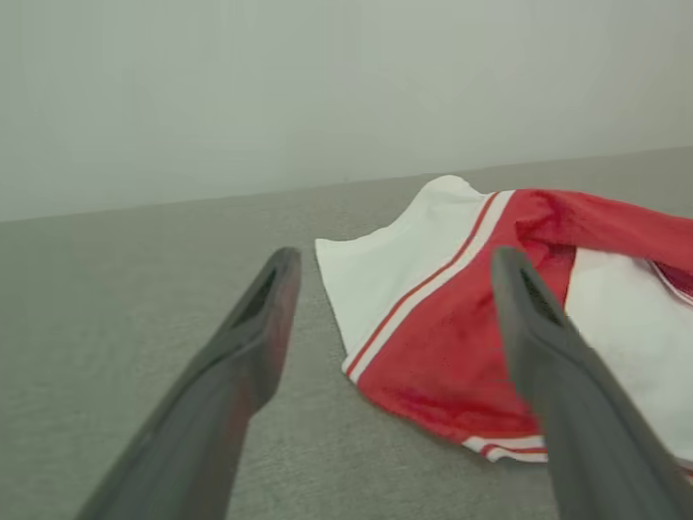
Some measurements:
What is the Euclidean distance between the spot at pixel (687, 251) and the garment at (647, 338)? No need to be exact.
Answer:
about 8 centimetres
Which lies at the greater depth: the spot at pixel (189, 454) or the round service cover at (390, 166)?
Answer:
no round service cover in view
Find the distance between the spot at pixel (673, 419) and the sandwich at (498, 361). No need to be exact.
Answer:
no sandwich in this image
